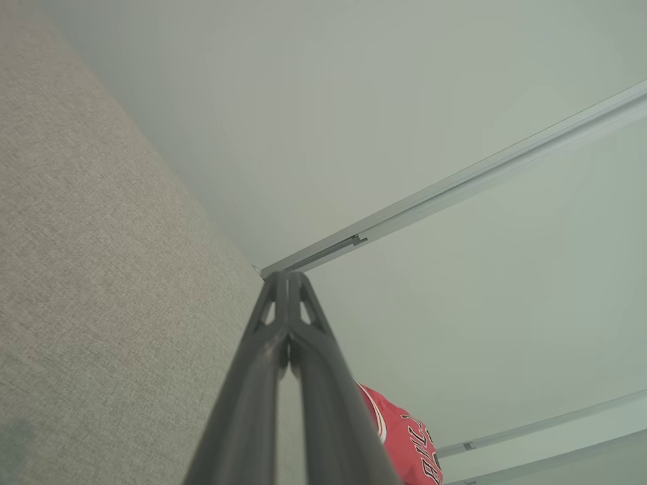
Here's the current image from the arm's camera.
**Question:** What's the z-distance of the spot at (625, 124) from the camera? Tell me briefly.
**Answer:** Roughly 71.4 centimeters from the viewpoint.

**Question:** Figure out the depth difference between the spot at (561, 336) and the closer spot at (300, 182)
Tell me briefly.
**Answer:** Approximately 29.1 centimeters.

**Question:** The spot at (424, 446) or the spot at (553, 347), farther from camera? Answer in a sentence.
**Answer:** The spot at (553, 347) is the more distant one.

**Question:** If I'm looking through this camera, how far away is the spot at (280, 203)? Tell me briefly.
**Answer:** Looks like 73.4 centimeters.

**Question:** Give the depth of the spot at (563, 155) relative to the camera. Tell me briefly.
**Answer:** 73.8 centimeters from the camera.

